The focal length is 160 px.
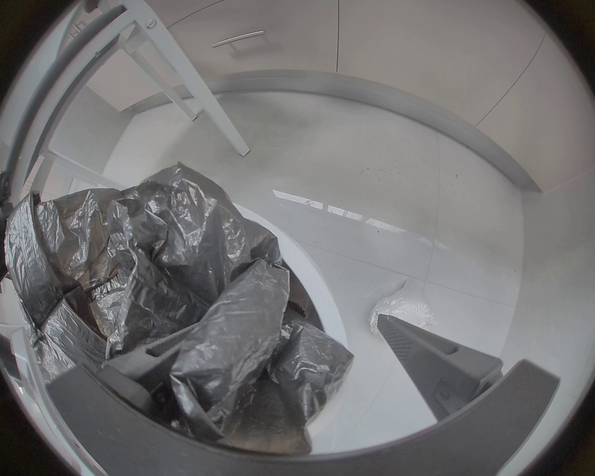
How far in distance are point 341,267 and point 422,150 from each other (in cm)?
38.7

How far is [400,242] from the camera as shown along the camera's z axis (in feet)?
1.021

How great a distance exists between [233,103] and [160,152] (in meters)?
0.329

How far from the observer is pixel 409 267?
0.989ft

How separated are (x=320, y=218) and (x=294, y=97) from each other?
403 millimetres

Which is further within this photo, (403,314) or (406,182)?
(406,182)

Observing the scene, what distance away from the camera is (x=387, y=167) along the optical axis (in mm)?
337

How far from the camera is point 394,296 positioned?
10.18 inches

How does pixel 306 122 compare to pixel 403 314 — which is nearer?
pixel 403 314

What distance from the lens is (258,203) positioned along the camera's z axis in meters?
0.362

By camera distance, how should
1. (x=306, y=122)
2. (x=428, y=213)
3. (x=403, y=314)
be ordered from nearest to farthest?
1. (x=403, y=314)
2. (x=428, y=213)
3. (x=306, y=122)

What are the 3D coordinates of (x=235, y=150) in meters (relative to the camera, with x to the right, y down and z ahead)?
(-0.171, -0.241, 0.395)

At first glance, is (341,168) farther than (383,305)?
Yes

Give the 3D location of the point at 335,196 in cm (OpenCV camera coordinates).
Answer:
(8.6, -9.0, 34.2)

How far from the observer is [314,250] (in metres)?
0.332

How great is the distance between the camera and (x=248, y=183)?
1.225 ft

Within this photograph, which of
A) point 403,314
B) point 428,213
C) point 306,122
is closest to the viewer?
point 403,314

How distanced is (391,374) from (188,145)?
866mm

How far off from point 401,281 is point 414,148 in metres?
0.344

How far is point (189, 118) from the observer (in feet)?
1.433

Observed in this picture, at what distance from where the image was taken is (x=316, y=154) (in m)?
0.362

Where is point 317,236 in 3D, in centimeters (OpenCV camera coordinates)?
(4.4, -0.3, 33.5)

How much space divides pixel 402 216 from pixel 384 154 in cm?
16.2
